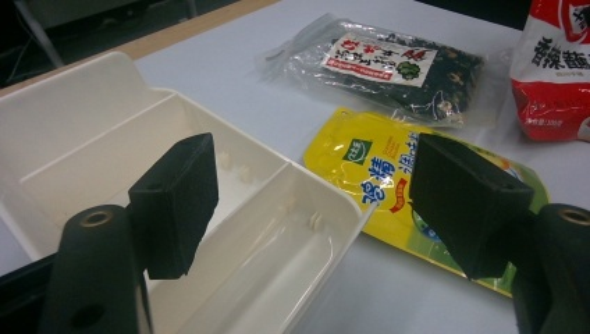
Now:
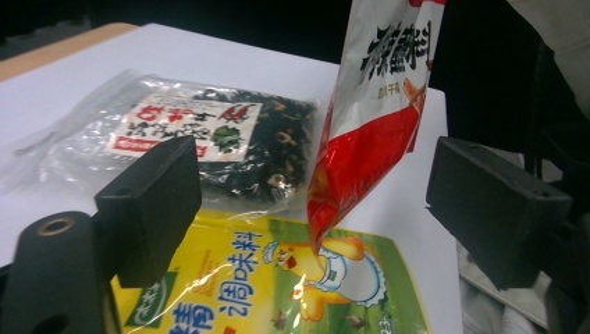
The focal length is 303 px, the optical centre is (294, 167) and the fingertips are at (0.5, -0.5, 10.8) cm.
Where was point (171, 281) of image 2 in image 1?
[368, 146]
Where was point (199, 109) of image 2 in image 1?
[385, 47]
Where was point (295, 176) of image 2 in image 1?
[460, 105]
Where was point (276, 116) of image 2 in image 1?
[449, 61]
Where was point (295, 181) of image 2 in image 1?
[460, 109]
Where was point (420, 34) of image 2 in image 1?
out of view
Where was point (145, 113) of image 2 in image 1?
[346, 44]
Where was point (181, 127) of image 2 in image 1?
[373, 57]
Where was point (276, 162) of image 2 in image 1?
[446, 93]
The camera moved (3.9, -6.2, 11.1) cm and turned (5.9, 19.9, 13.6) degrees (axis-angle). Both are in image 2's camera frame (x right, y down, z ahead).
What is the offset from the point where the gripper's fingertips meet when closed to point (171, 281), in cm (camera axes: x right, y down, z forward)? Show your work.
Same point in image 1: (368, 146)
Lens distortion: small
With the camera's turn undone = (368, 146) rotated by (-5.9, -19.9, -13.6) degrees = (259, 173)
Disparity in y = 173 − 281 = -108 px
Pixels from centre = 173 − 167 = 6 px
Depth = (focal length × move down − pixels from centre × move ahead) ÷ disparity = (303 × (-6.2) − 6 × 11.1) ÷ (-108) = (-1878.6 − 66.6) ÷ (-108) = -1945.2 ÷ (-108) = 18.0 cm
Right of the camera = (x − centre x) × depth ÷ focal length = (171 − 294) × 18.0 ÷ 303 = -7.3 cm
Down from the camera = (y − centre y) × depth ÷ focal length = (281 − 167) × 18.0 ÷ 303 = 6.8 cm
Offset = (right, down, depth) − fingertips = (-7.3, 6.8, 18.0) − (0.5, -0.5, 10.8) = (-7.8, 7.3, 7.2) cm
Between the fingers? no
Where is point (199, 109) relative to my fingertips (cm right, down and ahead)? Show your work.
Same point in image 1: (385, 47)
Lens distortion: small
With the camera's turn undone = (385, 47) rotated by (-5.9, -19.9, -13.6) degrees = (252, 80)
Disparity in x = 252 − 199 = 53 px
Pixels from centre = 252 − 294 = -42 px
Depth = (focal length × move right − pixels from centre × move ahead) ÷ disparity = (303 × 3.9 − (-42) × 11.1) ÷ 53 = (1181.7 − (-466.2)) ÷ 53 = 1647.9 ÷ 53 = 31.1 cm
Right of the camera = (x − centre x) × depth ÷ focal length = (199 − 294) × 31.1 ÷ 303 = -9.8 cm
Down from the camera = (y − centre y) × depth ÷ focal length = (109 − 167) × 31.1 ÷ 303 = -6.0 cm
Offset = (right, down, depth) − fingertips = (-9.8, -6.0, 31.1) − (0.5, -0.5, 10.8) = (-10.3, -5.5, 20.3) cm
Between the fingers? no
